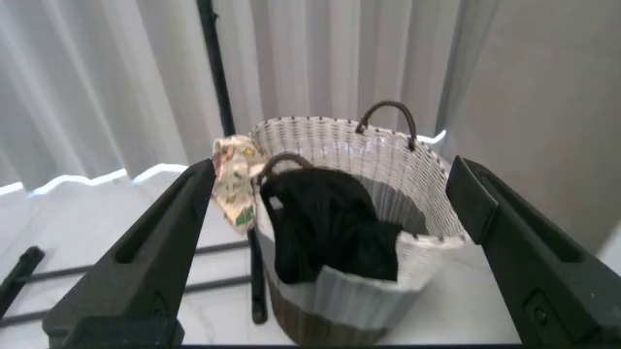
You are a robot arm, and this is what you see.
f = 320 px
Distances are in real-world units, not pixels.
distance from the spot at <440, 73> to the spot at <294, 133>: 95.2 cm
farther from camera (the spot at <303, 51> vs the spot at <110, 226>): the spot at <303, 51>
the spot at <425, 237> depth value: 44.3 cm
